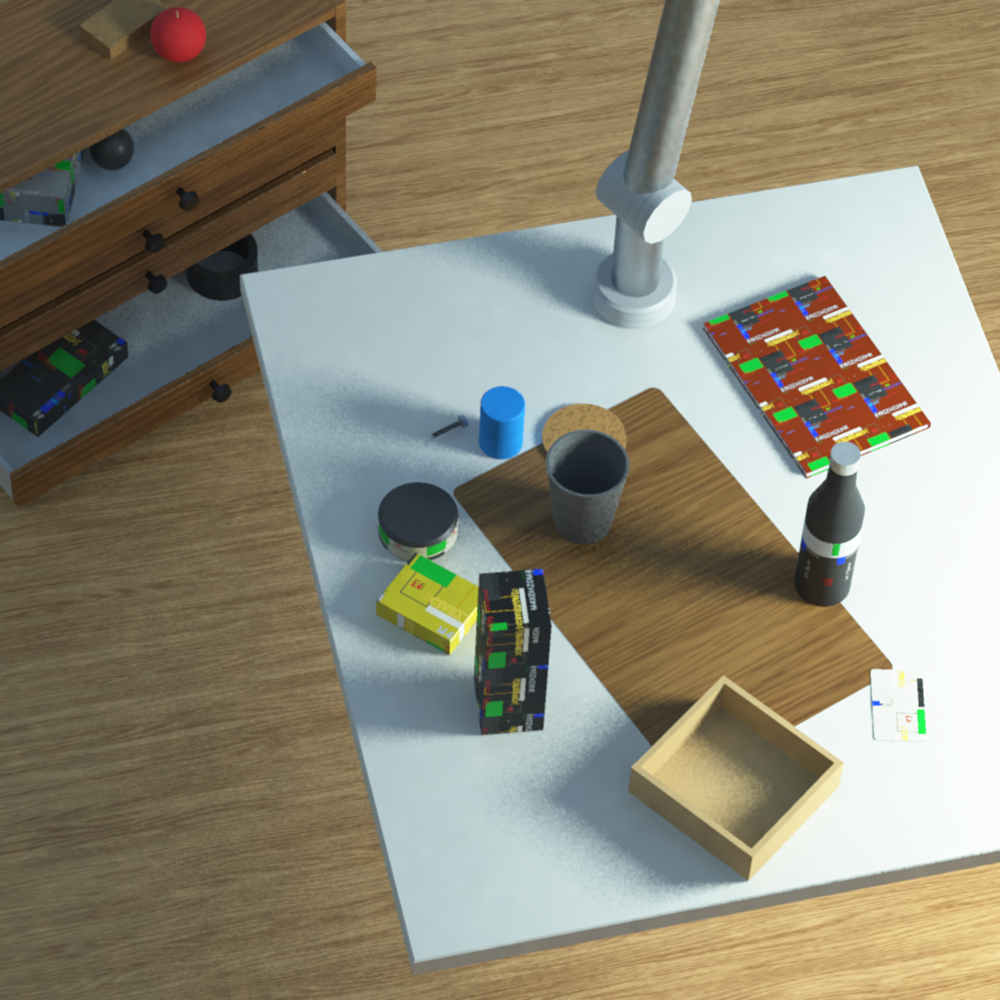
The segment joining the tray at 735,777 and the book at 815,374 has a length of 0.53 m.
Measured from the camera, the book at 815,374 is 4.13 m away.
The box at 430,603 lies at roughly 3.92 m from the camera.
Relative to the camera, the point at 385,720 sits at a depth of 3.86 m.
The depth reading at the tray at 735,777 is 3.83 m.
